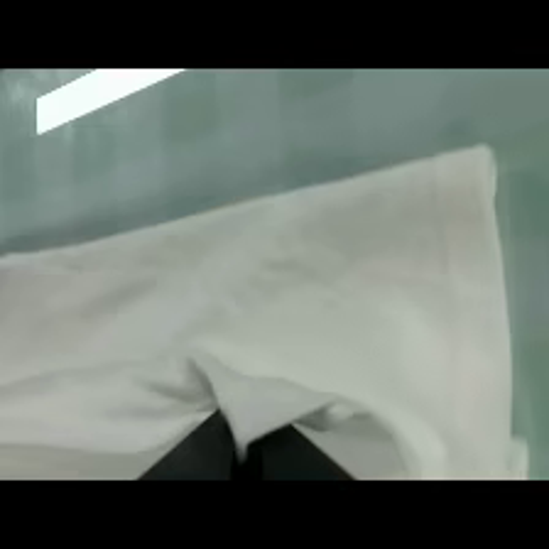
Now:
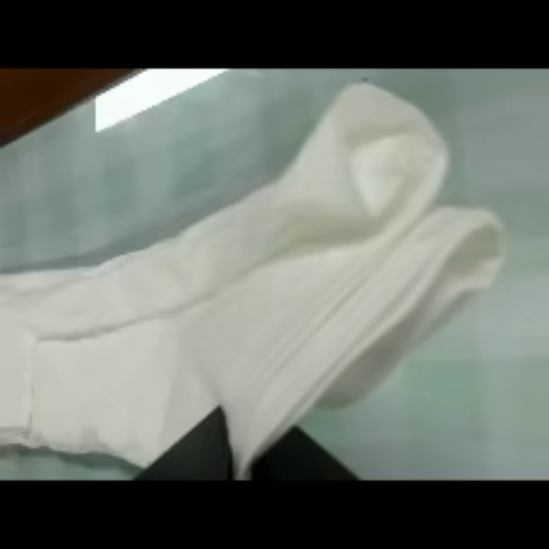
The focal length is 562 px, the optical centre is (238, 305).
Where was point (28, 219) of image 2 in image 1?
out of view
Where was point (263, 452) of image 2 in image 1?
on the gripper
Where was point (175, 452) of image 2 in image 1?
on the gripper
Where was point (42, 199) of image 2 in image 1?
out of view
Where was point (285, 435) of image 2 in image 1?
on the gripper
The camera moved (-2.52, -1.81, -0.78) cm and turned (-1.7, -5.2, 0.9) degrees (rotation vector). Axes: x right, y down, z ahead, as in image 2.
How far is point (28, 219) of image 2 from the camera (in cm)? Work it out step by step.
Same point in image 1: out of view, so can't triangulate
Estimated depth ≈ 49.0 cm
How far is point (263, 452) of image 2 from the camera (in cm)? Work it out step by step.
Same point in image 1: it moves with the camera, so can't triangulate
Estimated depth ≈ 16.2 cm
